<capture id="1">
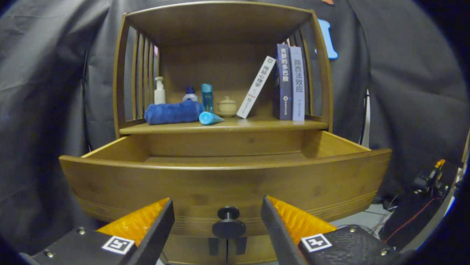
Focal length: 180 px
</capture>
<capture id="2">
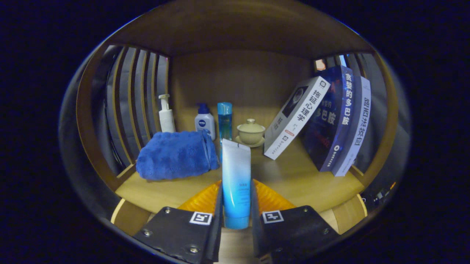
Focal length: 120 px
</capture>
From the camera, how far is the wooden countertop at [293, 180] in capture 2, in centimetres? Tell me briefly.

Approximately 21.0 centimetres.

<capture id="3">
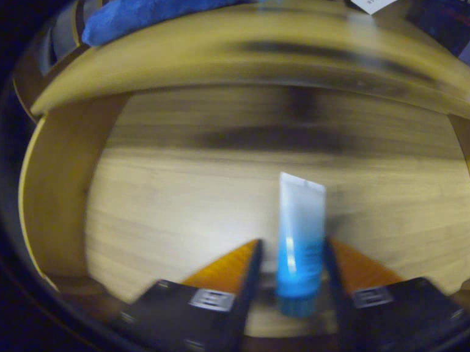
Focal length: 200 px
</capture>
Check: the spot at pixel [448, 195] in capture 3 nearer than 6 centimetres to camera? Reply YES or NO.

NO

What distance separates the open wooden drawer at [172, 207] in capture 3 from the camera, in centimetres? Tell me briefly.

Around 18.8 centimetres.

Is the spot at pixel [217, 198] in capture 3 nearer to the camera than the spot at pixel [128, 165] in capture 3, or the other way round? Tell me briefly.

Looks like the spot at pixel [217, 198] in capture 3.

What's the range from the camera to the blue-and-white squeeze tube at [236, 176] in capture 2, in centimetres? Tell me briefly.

Close to 12.0 centimetres.

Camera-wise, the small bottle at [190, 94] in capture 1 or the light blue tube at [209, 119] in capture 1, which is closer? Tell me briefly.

The light blue tube, by the look of it.

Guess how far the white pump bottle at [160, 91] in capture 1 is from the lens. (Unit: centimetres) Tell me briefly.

60.8 centimetres, roughly.

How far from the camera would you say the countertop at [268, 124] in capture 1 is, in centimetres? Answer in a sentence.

It's about 44.0 centimetres away.

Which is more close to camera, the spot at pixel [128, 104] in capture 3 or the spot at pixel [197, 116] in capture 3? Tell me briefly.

The spot at pixel [197, 116] in capture 3, I think.

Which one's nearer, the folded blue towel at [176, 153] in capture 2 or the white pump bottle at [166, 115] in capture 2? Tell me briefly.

The folded blue towel, it seems.

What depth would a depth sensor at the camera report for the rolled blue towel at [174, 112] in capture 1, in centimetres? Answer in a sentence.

I'd say 46.9 centimetres.

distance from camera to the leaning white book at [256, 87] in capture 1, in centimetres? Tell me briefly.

Somewhere near 55.4 centimetres.

